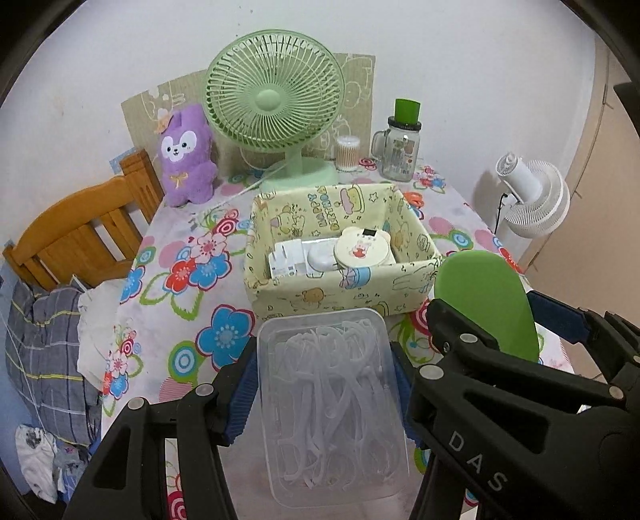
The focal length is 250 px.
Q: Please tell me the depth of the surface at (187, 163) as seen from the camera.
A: 16.1 in
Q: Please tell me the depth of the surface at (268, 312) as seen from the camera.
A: 9.8 in
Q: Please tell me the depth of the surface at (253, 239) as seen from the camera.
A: 10.0 in
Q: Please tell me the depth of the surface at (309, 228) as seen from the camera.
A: 13.8 in
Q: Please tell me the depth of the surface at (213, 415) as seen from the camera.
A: 2.6 in
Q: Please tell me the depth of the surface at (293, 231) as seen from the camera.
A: 13.9 in
